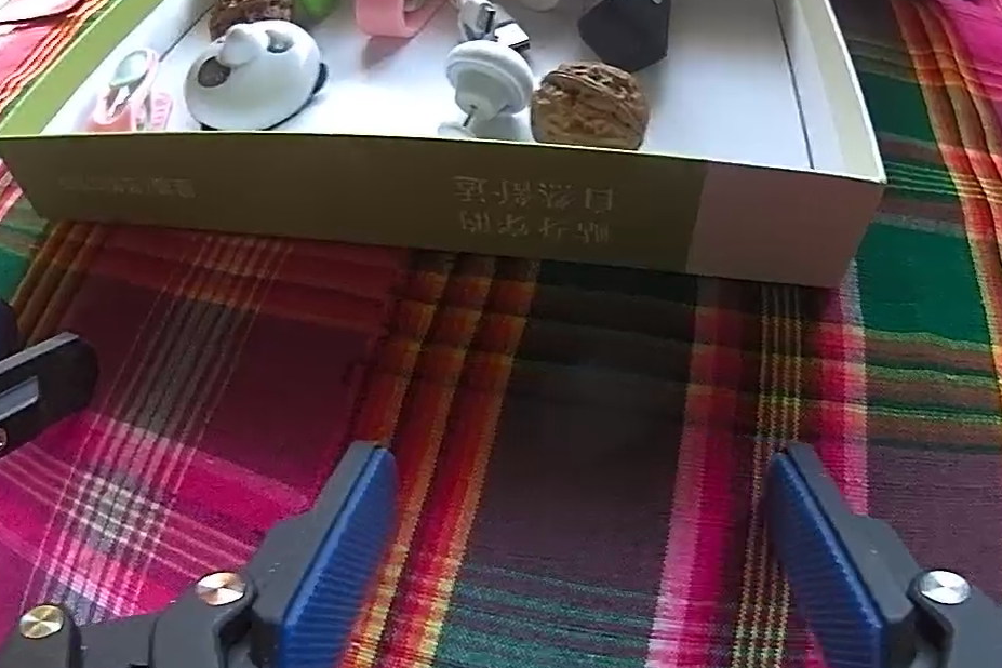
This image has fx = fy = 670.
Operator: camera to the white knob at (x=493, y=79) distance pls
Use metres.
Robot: The camera is 0.166 metres from the white knob at (x=493, y=79).
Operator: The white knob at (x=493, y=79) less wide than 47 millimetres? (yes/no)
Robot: yes
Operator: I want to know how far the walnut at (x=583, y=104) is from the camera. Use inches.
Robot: I'd say 6.1 inches.
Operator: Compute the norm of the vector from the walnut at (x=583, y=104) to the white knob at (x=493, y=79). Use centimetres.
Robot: Best guess: 2.7 centimetres.
